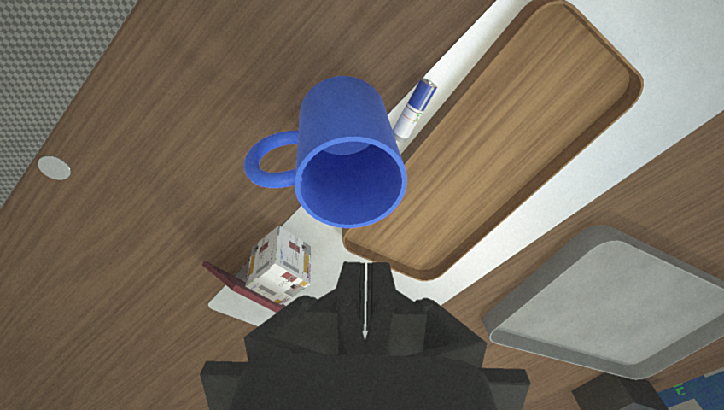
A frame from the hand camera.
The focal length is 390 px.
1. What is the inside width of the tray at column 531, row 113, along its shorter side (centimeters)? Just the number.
12.0
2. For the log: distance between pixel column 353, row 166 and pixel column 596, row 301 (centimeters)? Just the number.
40.0
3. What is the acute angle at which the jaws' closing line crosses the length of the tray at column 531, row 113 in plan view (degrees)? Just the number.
56
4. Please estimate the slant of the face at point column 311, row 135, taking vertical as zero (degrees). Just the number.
0
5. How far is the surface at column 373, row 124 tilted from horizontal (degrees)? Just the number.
90
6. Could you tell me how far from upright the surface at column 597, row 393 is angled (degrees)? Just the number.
0
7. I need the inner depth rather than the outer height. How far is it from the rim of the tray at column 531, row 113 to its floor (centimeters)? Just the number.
1.4
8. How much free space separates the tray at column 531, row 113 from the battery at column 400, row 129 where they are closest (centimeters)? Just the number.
0.8
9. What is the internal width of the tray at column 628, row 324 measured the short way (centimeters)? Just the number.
19.6
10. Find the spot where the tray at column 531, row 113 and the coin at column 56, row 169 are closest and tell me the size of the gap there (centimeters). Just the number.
23.1
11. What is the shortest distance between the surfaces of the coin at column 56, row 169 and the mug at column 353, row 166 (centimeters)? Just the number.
15.9
